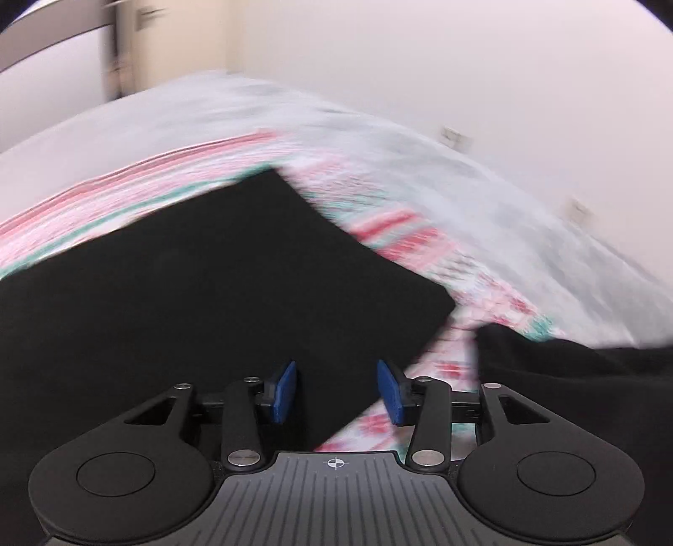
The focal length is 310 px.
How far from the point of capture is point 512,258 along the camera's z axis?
21.0cm

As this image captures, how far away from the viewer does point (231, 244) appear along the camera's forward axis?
20.3 cm

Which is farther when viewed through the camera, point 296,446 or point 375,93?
point 375,93

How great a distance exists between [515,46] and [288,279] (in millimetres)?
1051

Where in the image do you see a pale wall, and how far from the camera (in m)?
(463, 63), 0.828 m

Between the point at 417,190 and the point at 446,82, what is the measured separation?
0.984 m

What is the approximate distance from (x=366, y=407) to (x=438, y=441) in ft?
0.214

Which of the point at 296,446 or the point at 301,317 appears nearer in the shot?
the point at 296,446

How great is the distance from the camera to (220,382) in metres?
0.126

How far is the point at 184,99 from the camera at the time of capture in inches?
22.89

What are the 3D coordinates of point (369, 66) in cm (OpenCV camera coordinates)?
(13.9, -99.2, 116.7)

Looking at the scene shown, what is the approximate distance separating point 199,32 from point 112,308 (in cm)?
250.4

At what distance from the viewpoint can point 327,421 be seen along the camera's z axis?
11.8cm

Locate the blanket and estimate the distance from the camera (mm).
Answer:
[404, 240], 215 mm

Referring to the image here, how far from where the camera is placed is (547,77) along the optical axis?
62.3cm

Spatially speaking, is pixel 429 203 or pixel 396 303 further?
pixel 429 203

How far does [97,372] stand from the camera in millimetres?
117

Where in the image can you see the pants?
[210, 273]

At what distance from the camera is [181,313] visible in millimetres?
163

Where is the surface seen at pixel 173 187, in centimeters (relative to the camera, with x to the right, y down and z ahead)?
(-16.1, -9.7, 26.7)
